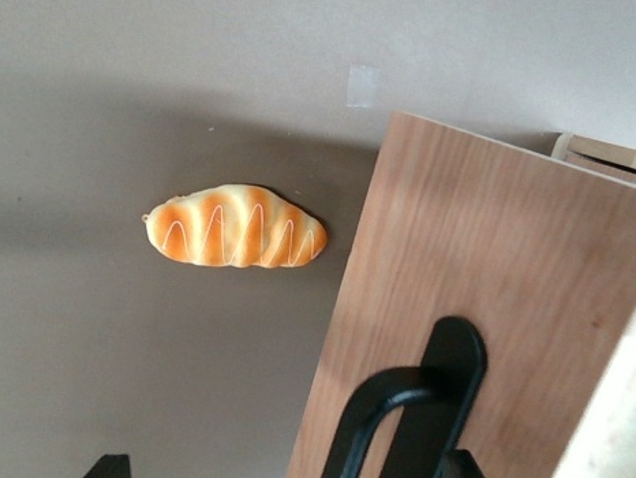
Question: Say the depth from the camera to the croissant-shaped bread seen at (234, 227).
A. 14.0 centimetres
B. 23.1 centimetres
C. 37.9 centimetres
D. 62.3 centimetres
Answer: C. 37.9 centimetres

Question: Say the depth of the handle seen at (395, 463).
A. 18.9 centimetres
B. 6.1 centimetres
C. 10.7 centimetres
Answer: A. 18.9 centimetres

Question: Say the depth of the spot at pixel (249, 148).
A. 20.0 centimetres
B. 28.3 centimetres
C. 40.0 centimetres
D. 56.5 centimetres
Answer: C. 40.0 centimetres

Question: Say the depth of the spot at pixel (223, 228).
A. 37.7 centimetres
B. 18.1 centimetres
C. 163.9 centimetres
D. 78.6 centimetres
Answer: A. 37.7 centimetres

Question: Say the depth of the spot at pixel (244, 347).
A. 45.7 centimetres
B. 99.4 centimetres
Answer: A. 45.7 centimetres

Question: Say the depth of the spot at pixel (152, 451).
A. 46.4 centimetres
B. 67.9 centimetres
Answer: A. 46.4 centimetres

